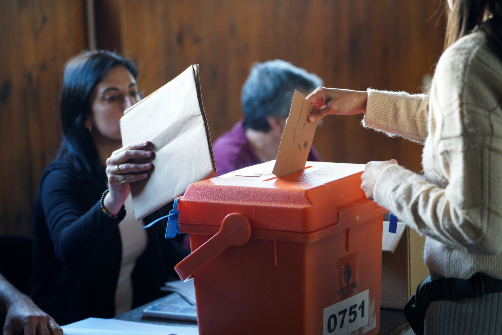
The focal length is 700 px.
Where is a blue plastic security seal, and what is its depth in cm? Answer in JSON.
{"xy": [170, 222], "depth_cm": 129.1}
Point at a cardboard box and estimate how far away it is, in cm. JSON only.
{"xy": [401, 265], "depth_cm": 149.2}
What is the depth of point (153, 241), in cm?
210.8
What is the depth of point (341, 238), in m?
1.260
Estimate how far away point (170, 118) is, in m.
1.341
